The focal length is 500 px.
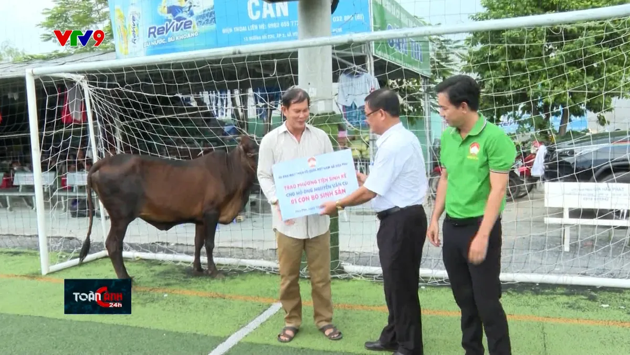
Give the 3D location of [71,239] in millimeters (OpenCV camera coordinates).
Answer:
(-3750, 946, 7664)

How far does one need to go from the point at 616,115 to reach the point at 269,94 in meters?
4.84

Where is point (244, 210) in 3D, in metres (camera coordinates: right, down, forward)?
(-1.06, 0.49, 7.50)

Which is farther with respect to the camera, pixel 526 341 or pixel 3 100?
pixel 3 100

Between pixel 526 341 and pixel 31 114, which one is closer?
pixel 526 341

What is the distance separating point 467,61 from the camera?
7285 millimetres

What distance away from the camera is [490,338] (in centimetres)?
270

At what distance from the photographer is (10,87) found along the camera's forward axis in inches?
438

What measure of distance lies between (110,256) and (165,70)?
2.32 meters

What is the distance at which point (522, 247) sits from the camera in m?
6.33

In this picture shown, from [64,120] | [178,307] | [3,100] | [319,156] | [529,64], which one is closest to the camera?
[319,156]

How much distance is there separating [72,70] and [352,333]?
3.95 m

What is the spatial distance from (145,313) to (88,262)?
229 cm

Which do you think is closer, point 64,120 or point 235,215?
point 235,215

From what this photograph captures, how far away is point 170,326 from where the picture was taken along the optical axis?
3.91 meters

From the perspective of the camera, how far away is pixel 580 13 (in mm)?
3691

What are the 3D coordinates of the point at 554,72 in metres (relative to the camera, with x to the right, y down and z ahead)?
(4.36, -1.92, 9.08)

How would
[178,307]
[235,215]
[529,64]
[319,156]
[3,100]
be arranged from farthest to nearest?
1. [3,100]
2. [529,64]
3. [235,215]
4. [178,307]
5. [319,156]

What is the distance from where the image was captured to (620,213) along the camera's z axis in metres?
6.55

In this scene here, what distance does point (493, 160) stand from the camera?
250 cm

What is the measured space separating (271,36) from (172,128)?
7.85ft

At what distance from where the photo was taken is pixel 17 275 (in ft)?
18.2

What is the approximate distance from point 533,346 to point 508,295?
1.04 meters
